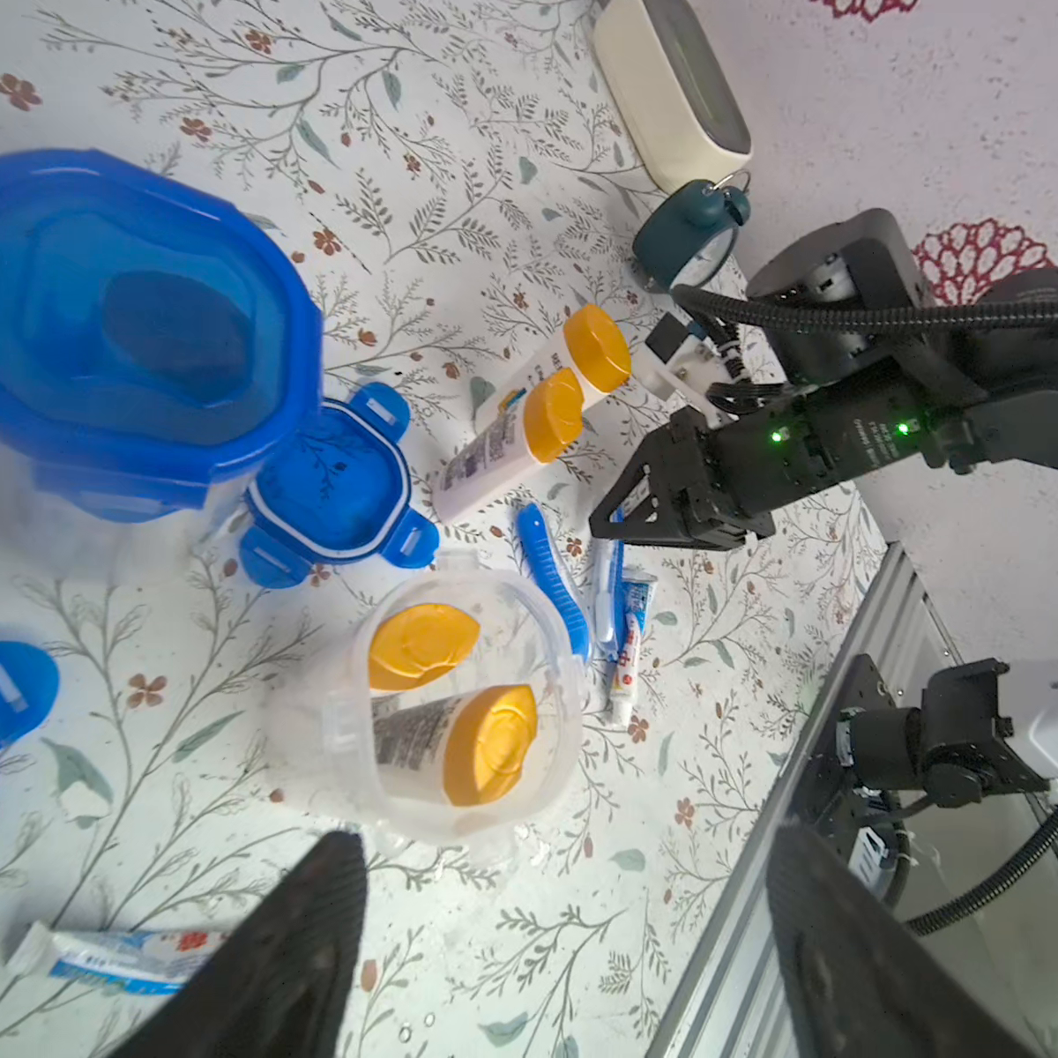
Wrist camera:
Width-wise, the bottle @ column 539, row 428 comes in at 33 millimetres.
